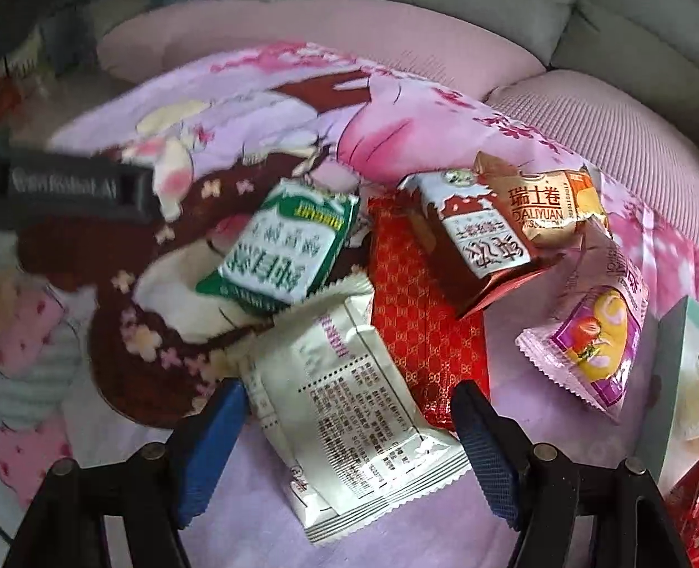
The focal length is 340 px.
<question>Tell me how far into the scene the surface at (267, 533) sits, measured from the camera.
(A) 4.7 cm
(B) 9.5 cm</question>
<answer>B</answer>
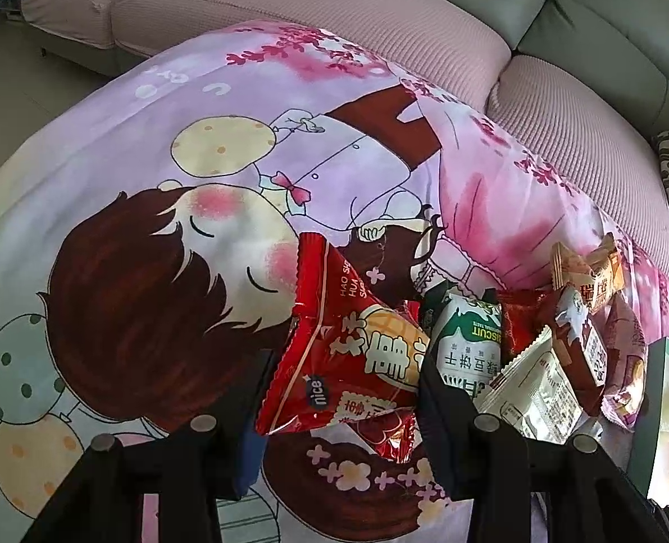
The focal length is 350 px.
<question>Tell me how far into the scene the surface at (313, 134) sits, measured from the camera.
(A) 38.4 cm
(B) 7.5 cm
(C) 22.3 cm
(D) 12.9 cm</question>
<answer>C</answer>
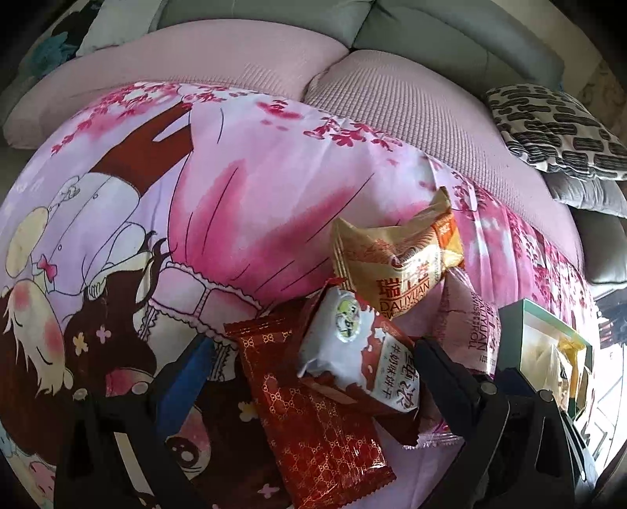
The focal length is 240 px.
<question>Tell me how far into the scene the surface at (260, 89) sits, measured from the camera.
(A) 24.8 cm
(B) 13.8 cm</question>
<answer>A</answer>
